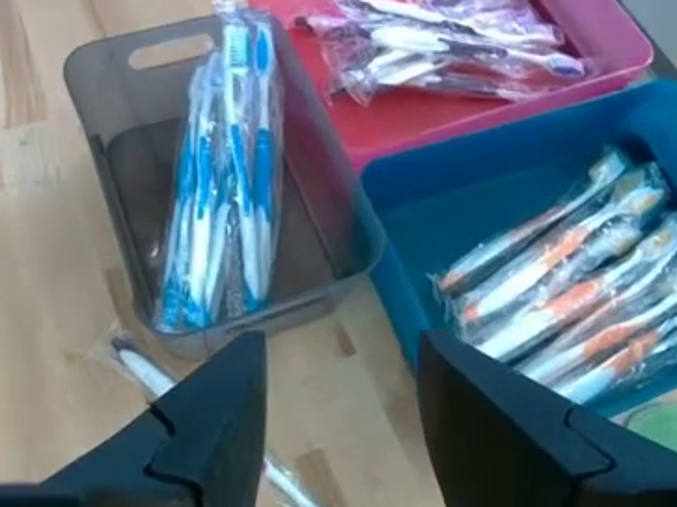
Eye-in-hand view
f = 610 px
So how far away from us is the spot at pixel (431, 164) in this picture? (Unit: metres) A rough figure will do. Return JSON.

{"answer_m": 0.40}

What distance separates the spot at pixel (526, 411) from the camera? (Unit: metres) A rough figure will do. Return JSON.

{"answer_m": 0.07}

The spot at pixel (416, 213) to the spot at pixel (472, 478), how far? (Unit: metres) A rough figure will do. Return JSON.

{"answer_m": 0.35}

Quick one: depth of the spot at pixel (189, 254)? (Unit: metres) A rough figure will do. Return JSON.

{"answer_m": 0.34}

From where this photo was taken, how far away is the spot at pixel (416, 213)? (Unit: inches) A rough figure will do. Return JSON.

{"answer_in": 17}

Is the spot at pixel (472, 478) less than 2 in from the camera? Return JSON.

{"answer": false}

